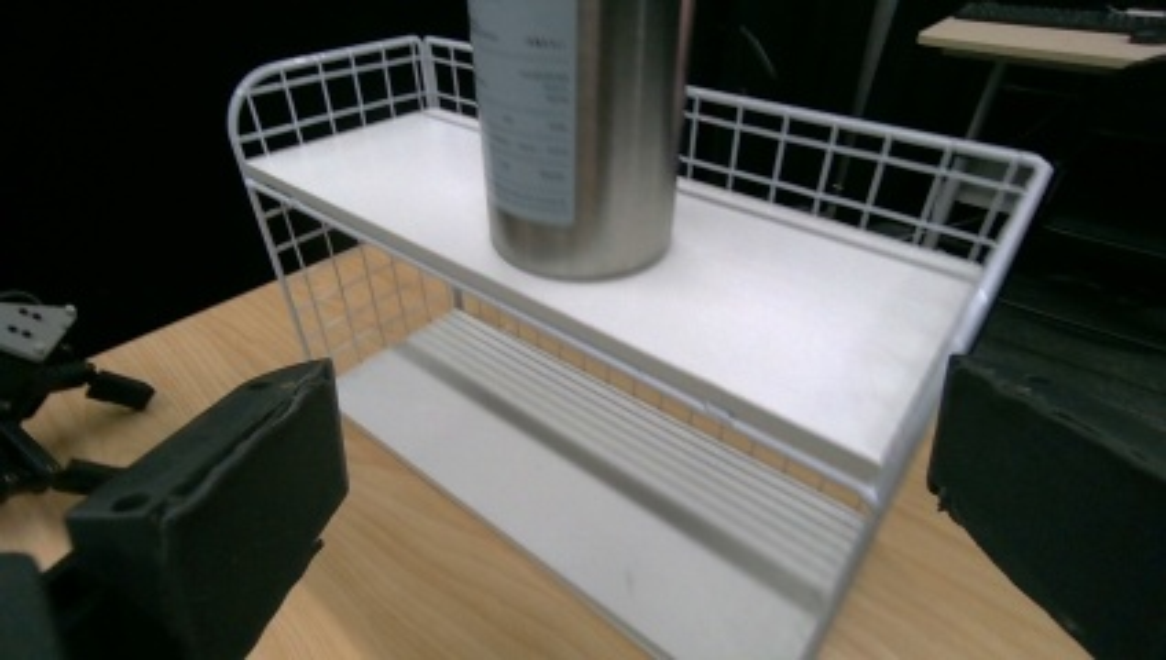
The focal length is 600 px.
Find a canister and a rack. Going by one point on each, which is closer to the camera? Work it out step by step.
Canister: pixel (584, 130), depth: about 22.0 cm
Rack: pixel (768, 295), depth: about 25.6 cm
Depths: 22.0 < 25.6
Answer: canister
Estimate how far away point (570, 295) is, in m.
0.249
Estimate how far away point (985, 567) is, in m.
0.371
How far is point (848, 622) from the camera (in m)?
0.343
